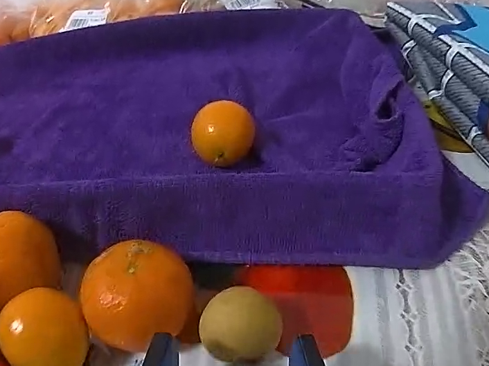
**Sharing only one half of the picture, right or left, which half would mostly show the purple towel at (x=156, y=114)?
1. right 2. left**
2

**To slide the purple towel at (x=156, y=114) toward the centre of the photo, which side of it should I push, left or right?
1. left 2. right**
1

